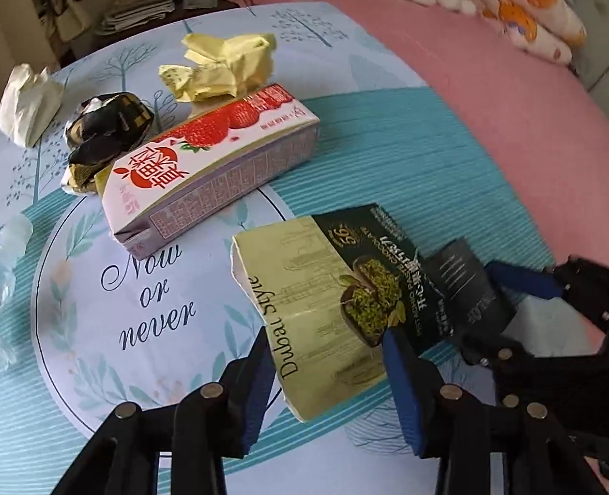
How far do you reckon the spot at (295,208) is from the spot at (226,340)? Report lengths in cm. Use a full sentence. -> The 3D distance between the spot at (295,208) and the spot at (226,340) comes to 9.1 cm.
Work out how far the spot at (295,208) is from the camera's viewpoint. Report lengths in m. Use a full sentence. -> From the viewpoint of this photo, the spot at (295,208) is 0.188 m away.
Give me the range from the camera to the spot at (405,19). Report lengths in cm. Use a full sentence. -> From the lens, the spot at (405,19) is about 64.9 cm away.
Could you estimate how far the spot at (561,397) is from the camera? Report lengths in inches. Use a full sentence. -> The z-distance from the camera to the spot at (561,397) is 3.1 in.
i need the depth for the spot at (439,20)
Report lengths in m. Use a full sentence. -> From where the picture was taken, the spot at (439,20) is about 0.717 m away.
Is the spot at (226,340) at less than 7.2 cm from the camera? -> no
